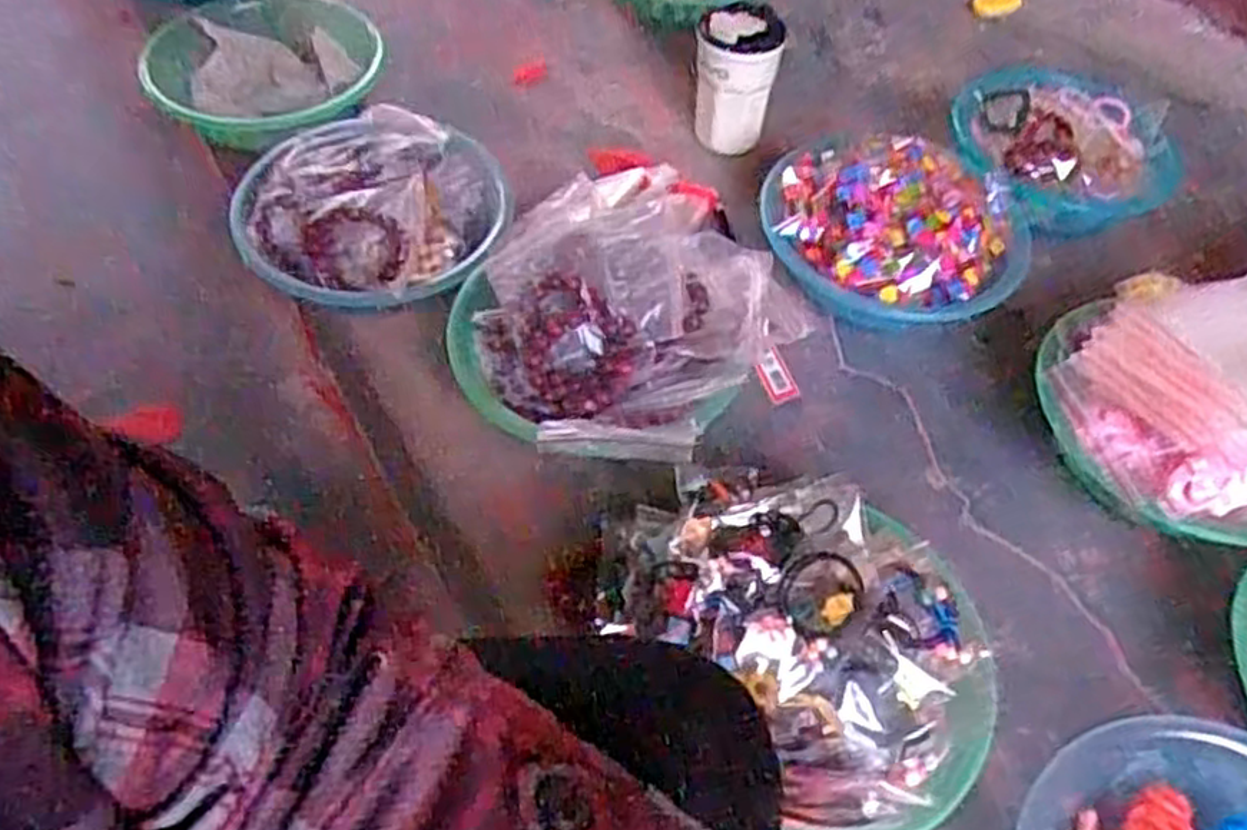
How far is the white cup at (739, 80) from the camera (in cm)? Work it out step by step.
Opposite edges: (743, 3), (734, 156)
True size: about 16.1 cm
Size in pixels = sqrt((743 - 734)^2 + (156 - 3)^2) = 153 px
Focal length: about 960 px
Distance from the camera = focal length * true size / size in pixels = 960 * 16.1 / 153 = 101.0 cm
